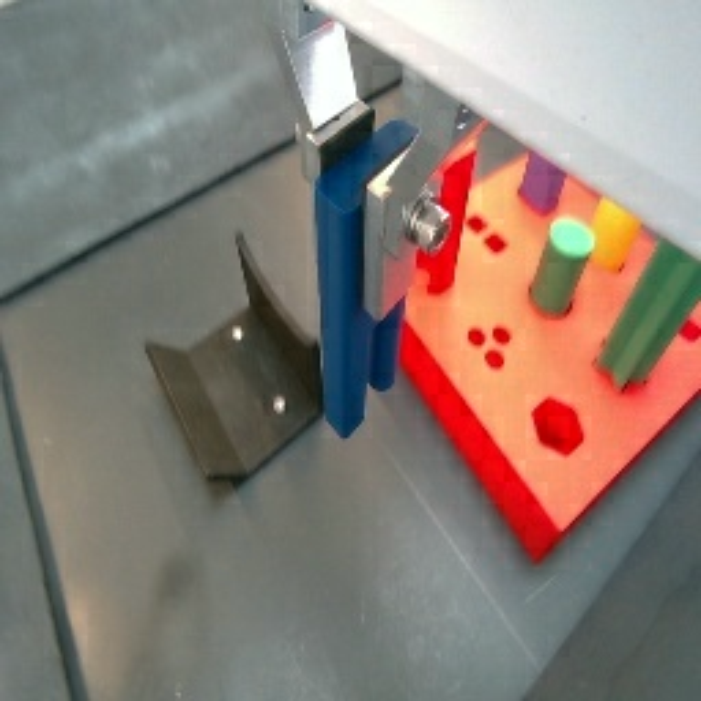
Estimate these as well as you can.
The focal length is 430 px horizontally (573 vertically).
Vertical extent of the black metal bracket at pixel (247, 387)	6.0 centimetres.
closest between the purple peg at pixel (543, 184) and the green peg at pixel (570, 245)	The green peg.
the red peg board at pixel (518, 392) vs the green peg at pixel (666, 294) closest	The green peg.
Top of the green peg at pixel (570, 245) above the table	10.0 centimetres.
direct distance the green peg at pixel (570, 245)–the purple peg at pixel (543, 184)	9.8 centimetres.
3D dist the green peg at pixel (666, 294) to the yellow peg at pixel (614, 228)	10.3 centimetres.
